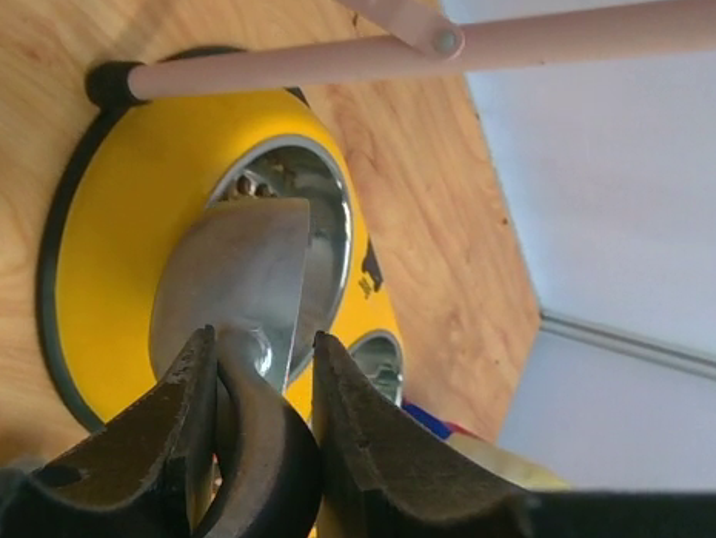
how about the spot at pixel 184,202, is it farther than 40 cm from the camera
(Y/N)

N

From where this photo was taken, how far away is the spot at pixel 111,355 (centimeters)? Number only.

28.1

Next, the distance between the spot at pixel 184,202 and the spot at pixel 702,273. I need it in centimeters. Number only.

70.9

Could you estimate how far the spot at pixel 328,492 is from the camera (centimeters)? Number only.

10.4

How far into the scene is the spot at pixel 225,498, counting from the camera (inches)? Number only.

3.8

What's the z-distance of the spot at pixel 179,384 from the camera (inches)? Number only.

4.4

